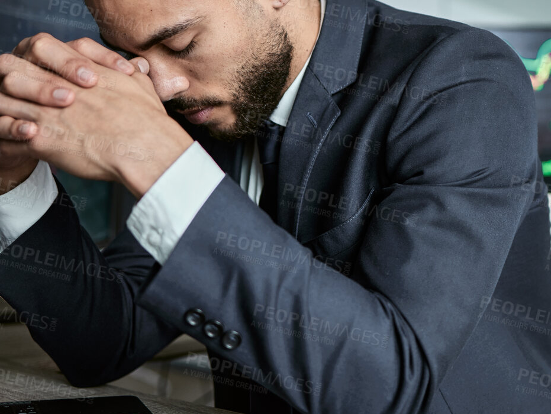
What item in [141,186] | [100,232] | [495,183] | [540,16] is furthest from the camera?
[540,16]

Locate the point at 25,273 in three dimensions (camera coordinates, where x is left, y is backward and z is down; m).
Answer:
(0.30, -0.93, 0.08)

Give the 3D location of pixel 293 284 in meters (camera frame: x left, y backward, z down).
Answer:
(-0.02, -0.72, 0.07)

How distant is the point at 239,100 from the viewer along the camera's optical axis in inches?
42.0

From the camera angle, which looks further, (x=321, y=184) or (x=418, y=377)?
(x=321, y=184)

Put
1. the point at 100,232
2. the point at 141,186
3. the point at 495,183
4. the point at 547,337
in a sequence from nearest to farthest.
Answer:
the point at 141,186
the point at 495,183
the point at 547,337
the point at 100,232

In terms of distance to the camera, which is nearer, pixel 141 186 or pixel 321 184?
pixel 141 186

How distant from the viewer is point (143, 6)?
0.94 metres

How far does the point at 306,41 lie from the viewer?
3.77 ft

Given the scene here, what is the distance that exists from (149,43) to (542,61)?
10.6ft

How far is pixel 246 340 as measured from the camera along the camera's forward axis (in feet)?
2.38

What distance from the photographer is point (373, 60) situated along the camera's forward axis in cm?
104

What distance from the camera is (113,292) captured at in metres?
1.02

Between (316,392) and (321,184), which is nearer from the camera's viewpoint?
(316,392)

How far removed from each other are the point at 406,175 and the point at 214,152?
416 mm

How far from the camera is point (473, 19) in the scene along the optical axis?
13.9 ft

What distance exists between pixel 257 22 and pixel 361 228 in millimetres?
323

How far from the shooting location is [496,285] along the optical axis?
3.33ft

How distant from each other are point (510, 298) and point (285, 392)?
41 cm

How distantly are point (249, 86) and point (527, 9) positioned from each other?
3.52 metres

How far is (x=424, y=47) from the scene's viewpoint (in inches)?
39.5

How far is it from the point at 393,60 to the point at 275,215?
0.90 feet

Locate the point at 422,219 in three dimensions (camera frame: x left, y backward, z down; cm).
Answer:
(-15, -81, 1)
